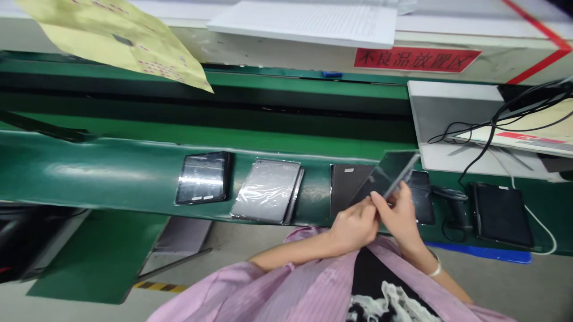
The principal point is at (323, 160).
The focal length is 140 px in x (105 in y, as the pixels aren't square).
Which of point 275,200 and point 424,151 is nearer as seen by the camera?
point 275,200

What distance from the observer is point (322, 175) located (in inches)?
22.10

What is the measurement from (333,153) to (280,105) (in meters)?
0.428

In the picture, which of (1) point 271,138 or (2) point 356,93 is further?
(2) point 356,93

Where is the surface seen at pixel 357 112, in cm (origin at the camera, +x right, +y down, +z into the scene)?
(17.9, -34.2, 75.6)

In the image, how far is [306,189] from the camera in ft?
1.767

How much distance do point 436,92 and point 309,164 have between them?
2.834 ft

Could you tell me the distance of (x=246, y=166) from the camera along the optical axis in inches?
22.77

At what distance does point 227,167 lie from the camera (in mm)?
557

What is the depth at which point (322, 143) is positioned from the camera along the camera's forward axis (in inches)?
24.83

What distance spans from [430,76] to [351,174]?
39.5cm

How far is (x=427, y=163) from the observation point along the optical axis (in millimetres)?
587

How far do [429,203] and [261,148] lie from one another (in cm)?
71.0

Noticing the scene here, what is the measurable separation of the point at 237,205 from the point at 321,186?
0.935ft

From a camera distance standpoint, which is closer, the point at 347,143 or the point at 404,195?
the point at 404,195

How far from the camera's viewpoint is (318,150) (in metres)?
0.606

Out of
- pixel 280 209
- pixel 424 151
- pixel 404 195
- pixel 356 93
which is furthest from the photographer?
pixel 356 93

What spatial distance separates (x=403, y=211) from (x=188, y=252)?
5.150 ft

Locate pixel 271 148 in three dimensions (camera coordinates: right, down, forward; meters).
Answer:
(-0.222, -0.073, 0.605)

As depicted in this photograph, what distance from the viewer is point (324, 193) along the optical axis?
531 mm

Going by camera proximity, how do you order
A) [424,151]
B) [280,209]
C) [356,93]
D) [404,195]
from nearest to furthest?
1. [404,195]
2. [280,209]
3. [424,151]
4. [356,93]

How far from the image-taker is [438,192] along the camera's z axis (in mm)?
502

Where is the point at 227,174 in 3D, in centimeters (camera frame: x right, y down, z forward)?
(-36.8, 7.0, 54.6)
